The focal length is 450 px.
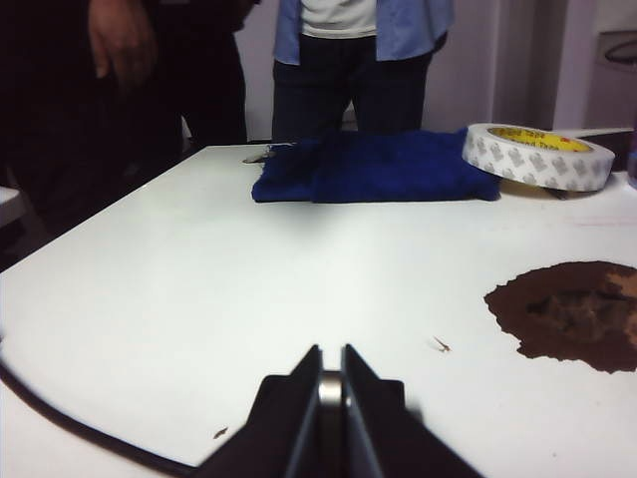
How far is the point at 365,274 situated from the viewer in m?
0.260

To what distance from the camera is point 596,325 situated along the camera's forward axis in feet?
0.688

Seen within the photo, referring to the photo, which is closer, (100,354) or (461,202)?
(100,354)

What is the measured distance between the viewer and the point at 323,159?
0.433 meters

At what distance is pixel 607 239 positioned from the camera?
0.926ft

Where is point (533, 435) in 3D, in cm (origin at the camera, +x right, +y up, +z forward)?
(7.6, -6.9, 16.0)

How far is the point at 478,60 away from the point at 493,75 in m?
0.133

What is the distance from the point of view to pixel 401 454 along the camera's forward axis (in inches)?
2.21

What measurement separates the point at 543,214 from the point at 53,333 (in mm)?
312

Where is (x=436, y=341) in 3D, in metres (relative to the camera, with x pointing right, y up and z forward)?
(0.053, -0.046, 0.205)

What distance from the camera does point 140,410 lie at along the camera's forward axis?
179mm

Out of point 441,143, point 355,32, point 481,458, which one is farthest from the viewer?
point 355,32

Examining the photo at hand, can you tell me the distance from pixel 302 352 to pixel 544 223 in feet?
0.658

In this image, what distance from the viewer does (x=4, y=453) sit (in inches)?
6.43

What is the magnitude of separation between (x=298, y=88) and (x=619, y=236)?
975 mm

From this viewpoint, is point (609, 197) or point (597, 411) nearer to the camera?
point (597, 411)

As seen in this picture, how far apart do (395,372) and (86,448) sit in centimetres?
11.9

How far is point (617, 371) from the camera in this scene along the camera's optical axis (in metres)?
0.183

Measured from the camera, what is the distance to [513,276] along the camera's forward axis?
24.9 centimetres

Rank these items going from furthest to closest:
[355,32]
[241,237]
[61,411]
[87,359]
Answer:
[355,32] → [241,237] → [87,359] → [61,411]

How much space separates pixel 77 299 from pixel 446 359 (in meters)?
0.208

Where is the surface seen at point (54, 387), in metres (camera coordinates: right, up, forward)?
(-0.112, -0.063, 0.194)

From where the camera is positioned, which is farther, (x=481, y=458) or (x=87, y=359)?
(x=87, y=359)
